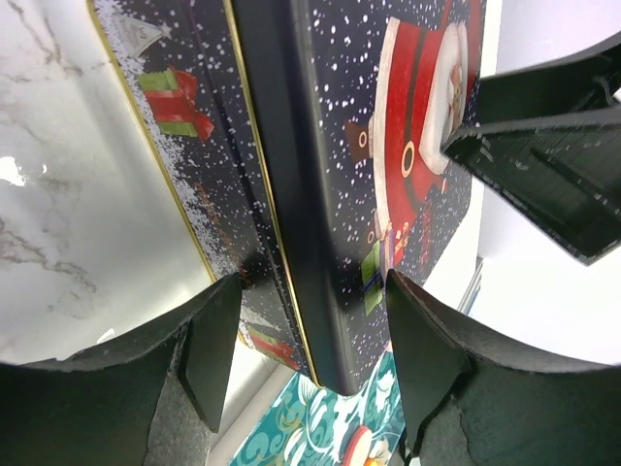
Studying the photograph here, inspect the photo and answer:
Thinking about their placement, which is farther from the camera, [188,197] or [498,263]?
[498,263]

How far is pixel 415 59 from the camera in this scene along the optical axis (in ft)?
0.42

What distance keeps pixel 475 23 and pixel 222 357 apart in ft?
0.61

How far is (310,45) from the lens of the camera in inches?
3.21

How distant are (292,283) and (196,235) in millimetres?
46

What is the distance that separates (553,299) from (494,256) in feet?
0.43

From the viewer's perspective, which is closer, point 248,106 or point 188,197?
point 248,106

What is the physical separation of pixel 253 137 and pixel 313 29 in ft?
0.10

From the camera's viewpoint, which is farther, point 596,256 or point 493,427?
point 596,256

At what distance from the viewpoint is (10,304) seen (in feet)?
0.34

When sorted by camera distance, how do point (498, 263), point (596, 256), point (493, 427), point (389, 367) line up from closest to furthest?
point (493, 427) < point (596, 256) < point (389, 367) < point (498, 263)

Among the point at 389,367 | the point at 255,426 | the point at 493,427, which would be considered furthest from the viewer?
the point at 389,367

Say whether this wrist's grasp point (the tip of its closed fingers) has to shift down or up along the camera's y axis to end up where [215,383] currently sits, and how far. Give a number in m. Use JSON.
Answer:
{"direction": "down", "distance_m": 0.025}

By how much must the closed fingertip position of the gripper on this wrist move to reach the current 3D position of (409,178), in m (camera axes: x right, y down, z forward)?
(0.039, -0.041, 0.000)

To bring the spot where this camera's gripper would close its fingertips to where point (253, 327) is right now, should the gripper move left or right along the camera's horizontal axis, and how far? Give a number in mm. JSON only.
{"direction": "left", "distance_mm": 25}

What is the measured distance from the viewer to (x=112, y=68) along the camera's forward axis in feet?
0.37

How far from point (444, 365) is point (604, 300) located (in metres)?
0.75

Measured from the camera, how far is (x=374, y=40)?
4.05 inches

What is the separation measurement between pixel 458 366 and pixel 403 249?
91 millimetres

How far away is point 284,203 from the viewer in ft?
0.34

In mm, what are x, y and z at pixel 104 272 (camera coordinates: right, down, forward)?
(-70, 13, 124)

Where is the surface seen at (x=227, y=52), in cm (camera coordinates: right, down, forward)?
(-2.0, -4.1, 8.6)

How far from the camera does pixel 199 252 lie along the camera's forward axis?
153 mm

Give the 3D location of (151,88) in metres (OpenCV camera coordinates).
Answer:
(-0.047, -0.041, 0.107)

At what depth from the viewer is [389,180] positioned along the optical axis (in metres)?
0.13

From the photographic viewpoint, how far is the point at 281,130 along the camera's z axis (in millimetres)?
92

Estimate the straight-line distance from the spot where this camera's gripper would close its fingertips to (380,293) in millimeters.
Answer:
28
